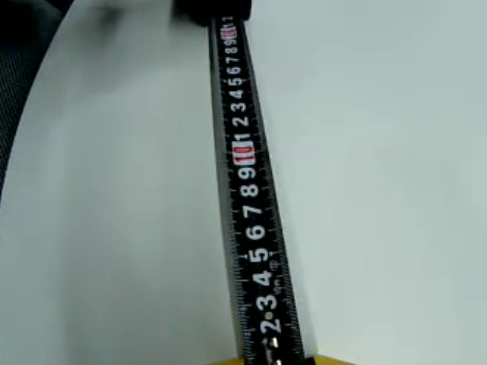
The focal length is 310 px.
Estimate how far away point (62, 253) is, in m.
0.14
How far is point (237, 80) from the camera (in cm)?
15.7
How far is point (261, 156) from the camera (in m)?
0.14
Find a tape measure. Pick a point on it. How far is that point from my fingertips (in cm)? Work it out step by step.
Where the fingertips would meet: at (289, 347), depth ≈ 12.5 cm
Tape measure: at (262, 286), depth ≈ 11.8 cm
Forward = object depth − fingertip depth = 11.8 − 12.5 = -0.7 cm
Right of the fingertips ≈ -1.1 cm
Down from the fingertips ≈ -3.0 cm
Straight-line distance = √(forward² + right² + down²) = √((-0.7)² + (-1.1)² + (-3.0)²) = 3.3 cm
